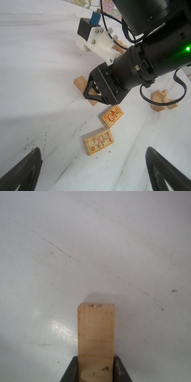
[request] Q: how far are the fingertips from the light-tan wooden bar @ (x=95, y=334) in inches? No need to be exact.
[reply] 1 inch.
